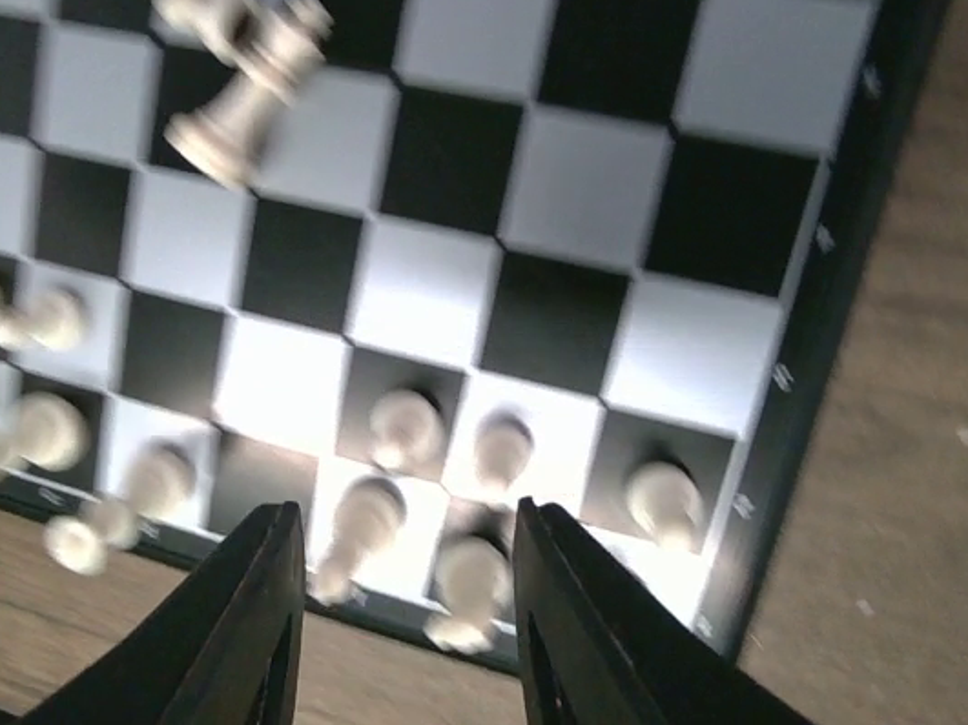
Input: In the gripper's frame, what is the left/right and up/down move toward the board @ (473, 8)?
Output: 1.5 centimetres right, then 6.1 centimetres up.
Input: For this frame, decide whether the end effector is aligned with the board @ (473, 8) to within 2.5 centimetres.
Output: No.
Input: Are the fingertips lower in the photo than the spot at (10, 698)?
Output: No.
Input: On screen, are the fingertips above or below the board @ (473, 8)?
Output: Below.
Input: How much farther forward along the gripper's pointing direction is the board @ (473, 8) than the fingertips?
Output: 10.1 centimetres.
